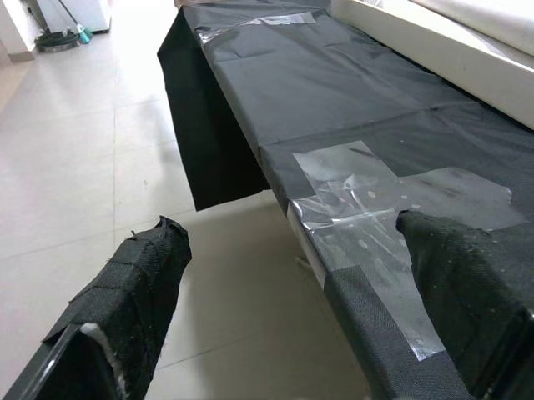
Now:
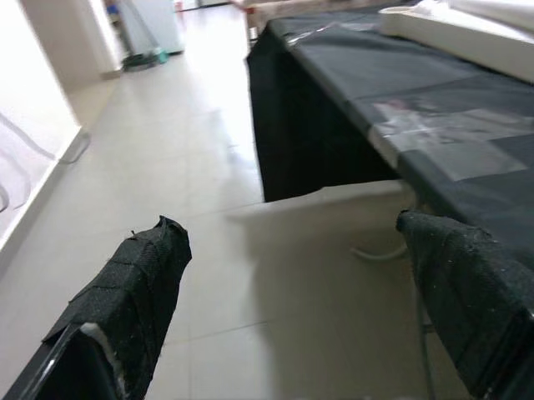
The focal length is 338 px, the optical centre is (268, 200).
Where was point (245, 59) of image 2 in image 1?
[158, 54]
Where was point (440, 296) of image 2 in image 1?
on the gripper
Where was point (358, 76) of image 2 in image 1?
[279, 101]
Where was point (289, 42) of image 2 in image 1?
[202, 39]
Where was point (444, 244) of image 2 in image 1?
on the gripper
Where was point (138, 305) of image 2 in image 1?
on the gripper
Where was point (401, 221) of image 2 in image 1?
on the gripper
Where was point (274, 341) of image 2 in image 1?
[214, 375]
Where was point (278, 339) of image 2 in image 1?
[219, 373]
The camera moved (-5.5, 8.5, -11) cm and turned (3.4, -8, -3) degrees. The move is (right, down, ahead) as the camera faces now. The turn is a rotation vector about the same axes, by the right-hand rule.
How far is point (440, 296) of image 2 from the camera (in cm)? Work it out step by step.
Same point in image 1: it moves with the camera, so can't triangulate
Depth by eye ≈ 8.3 cm
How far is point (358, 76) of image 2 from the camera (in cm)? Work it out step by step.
Same point in image 1: (279, 101)
Lens distortion: small
With the camera's turn undone = (279, 101) rotated by (-3.4, 8, 3) degrees = (331, 123)
Shift in y = 123 - 76 = 47 px
Pixels from centre = 123 - 200 = -77 px
Depth = (focal length · move down - pixels from centre · move ahead) / shift = (338 · 8.5 - (-77) · (-11)) / 47 = (2873 - 847) / 47 = 2026 / 47 = 43.1 cm
